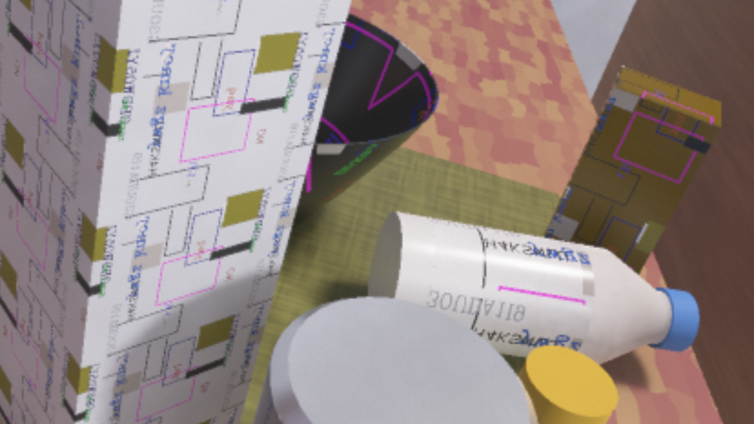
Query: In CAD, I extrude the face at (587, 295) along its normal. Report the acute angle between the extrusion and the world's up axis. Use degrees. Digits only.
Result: 43
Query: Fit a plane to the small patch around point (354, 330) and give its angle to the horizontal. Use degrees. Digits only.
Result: 0
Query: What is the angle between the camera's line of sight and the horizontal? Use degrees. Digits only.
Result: 32
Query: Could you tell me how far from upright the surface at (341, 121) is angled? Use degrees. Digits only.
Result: 30
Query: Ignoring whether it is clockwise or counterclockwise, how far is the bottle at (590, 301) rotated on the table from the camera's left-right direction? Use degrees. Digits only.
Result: 5
